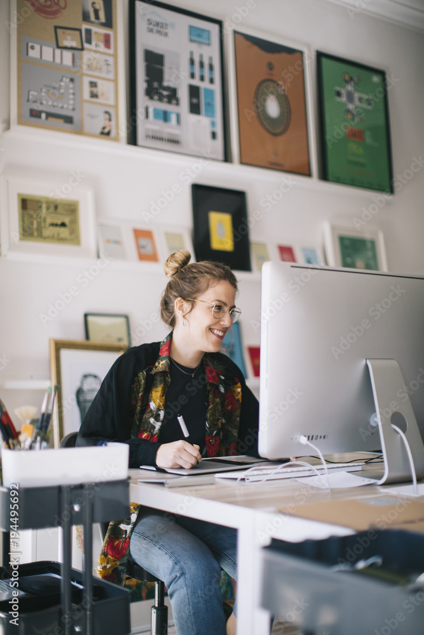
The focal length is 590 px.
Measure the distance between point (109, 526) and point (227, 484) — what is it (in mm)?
370

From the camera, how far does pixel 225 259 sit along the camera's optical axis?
287 centimetres

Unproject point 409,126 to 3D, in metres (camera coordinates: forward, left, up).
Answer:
(3.65, -1.22, 1.18)

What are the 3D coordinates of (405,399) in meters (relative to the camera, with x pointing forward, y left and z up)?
(1.32, -0.43, -0.18)

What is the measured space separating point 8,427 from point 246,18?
110 inches

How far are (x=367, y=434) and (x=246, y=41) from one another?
245 centimetres

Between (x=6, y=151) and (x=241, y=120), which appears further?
(x=241, y=120)

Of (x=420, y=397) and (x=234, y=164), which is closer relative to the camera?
(x=420, y=397)

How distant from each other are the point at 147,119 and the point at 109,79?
238 millimetres

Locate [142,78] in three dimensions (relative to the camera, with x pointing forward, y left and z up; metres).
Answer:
(2.74, 0.32, 1.11)

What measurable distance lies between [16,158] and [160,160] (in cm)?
65

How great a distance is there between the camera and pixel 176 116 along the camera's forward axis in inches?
111

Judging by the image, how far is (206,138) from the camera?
2.90 m

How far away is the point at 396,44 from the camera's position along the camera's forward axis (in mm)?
3666

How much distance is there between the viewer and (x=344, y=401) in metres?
1.28

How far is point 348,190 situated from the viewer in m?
3.28

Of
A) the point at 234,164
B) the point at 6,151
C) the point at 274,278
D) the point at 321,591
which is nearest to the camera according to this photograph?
the point at 321,591

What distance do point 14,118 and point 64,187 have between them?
0.33 meters

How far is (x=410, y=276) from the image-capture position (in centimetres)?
138

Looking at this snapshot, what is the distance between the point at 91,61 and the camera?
2.61m

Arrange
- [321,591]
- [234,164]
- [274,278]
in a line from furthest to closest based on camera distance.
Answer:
[234,164], [274,278], [321,591]

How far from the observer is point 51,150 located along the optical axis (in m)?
2.51
